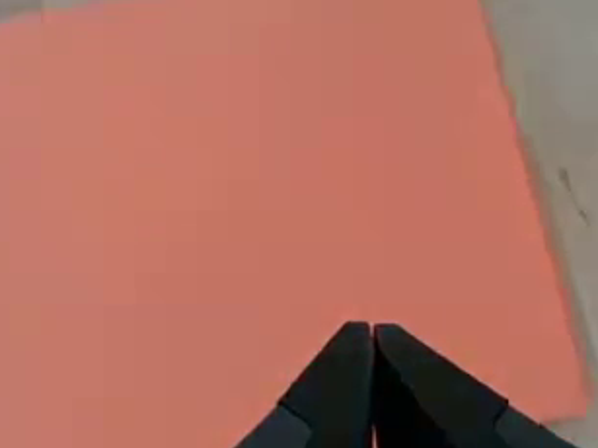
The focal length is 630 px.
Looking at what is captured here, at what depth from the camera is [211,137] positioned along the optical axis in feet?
0.956

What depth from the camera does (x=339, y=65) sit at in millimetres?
294

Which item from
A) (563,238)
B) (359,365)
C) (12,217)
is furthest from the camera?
(12,217)

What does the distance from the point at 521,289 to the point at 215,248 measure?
0.127 m

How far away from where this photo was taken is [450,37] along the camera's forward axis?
11.39 inches

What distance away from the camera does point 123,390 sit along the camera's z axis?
0.842ft

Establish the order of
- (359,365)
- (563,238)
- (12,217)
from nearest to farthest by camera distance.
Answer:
(359,365) < (563,238) < (12,217)

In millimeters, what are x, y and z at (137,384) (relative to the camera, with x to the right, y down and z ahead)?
(-66, 66, 257)

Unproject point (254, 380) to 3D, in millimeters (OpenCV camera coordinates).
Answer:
(-18, 62, 249)

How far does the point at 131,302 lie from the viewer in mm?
269

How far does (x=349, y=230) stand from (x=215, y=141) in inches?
2.99

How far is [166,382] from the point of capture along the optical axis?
25.5cm

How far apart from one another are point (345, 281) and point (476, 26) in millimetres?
134

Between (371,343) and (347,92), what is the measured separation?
212 millimetres

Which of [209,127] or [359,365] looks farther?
[209,127]

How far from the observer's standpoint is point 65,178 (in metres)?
0.296

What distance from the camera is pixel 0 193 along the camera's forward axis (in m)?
0.299

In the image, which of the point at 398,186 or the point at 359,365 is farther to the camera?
the point at 398,186

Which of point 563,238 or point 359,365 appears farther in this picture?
point 563,238

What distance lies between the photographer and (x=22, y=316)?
275 mm

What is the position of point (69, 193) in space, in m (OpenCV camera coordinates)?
(-0.105, -0.014, 0.293)

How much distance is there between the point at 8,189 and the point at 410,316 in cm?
19.4

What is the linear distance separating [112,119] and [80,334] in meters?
0.102
